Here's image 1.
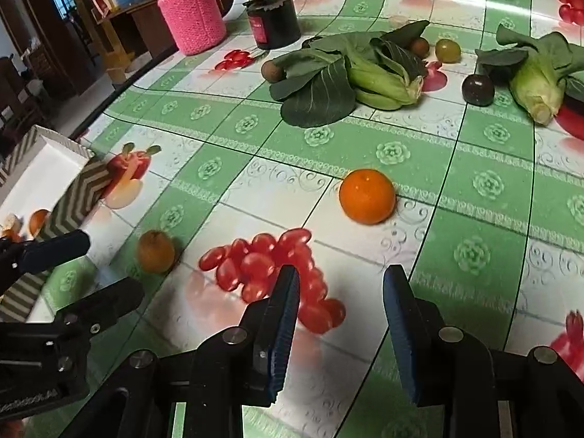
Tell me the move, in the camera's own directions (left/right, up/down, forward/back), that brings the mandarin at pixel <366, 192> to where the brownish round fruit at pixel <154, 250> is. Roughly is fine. left by 13 cm, down by 3 cm and forward by 0 cm
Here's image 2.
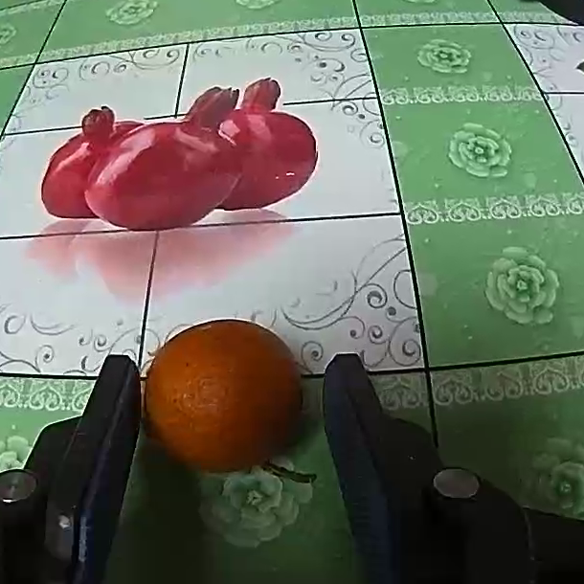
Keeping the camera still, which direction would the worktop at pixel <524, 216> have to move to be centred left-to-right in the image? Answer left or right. left
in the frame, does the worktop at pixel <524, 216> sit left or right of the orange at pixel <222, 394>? right
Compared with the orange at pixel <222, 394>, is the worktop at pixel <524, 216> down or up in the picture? up
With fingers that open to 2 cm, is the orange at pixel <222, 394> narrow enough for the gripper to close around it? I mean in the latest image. no
